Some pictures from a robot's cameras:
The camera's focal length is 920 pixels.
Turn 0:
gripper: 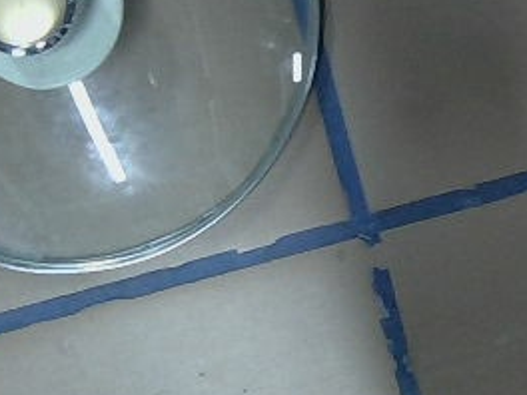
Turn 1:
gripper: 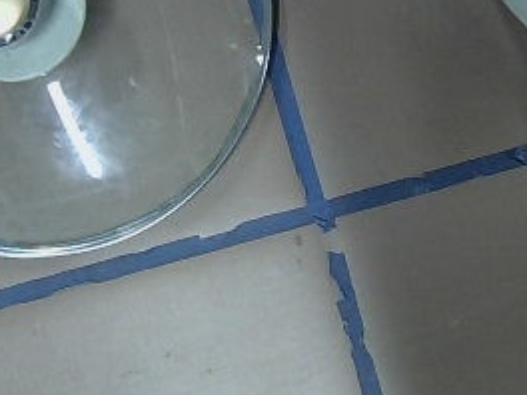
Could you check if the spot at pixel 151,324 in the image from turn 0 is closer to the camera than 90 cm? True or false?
True.
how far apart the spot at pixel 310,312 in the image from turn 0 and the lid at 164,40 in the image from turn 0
About 14.6 cm.
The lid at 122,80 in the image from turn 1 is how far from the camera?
About 47.0 cm.
